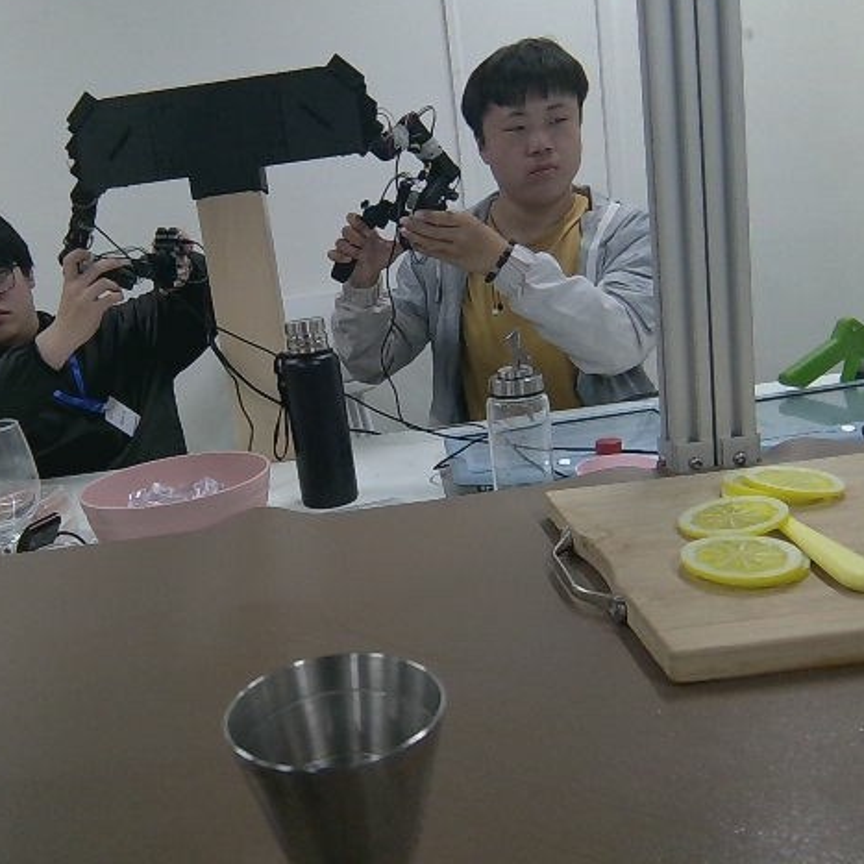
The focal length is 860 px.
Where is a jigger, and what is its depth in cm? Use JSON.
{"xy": [332, 735], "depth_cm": 20.1}
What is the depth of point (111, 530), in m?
0.812
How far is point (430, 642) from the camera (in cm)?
45.1
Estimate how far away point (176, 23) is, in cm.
236.4
